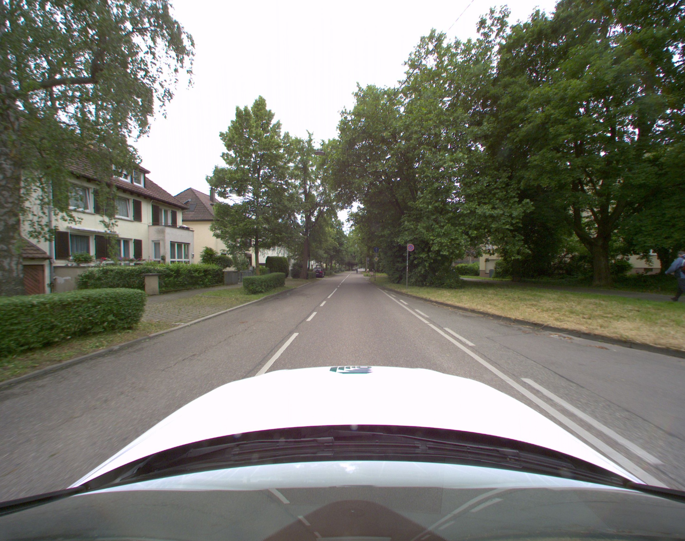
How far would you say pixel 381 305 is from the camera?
1076 cm

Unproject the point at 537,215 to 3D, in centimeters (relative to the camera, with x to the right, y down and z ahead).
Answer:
(1108, -310, 1492)

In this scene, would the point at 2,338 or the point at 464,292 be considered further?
the point at 464,292

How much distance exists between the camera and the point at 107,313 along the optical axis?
5.56 meters

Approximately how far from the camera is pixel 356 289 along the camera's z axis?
19.2 metres

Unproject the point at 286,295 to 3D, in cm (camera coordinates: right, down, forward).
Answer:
(-366, 158, 1541)

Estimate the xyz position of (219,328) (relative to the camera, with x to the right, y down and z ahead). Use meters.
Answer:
(-3.42, 1.57, 6.86)

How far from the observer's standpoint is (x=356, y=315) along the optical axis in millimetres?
8544

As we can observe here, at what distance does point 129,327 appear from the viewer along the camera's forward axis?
633 centimetres

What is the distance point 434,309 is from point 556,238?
61.9 ft

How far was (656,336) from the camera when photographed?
4929 mm

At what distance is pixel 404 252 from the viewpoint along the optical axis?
67.0ft

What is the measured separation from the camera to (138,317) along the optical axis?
6388mm

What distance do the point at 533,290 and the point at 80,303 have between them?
59.6 feet

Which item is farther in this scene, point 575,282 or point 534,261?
point 534,261

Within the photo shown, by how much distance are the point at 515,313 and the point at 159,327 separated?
10.2m

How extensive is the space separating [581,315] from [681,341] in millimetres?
2526

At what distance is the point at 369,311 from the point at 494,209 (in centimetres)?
1023

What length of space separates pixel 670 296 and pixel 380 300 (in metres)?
10.7

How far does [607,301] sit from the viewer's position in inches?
389

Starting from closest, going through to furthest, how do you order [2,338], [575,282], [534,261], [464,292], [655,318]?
[2,338] → [655,318] → [464,292] → [575,282] → [534,261]

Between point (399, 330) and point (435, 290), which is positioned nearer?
point (399, 330)

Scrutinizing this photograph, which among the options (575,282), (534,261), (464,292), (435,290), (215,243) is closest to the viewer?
(464,292)
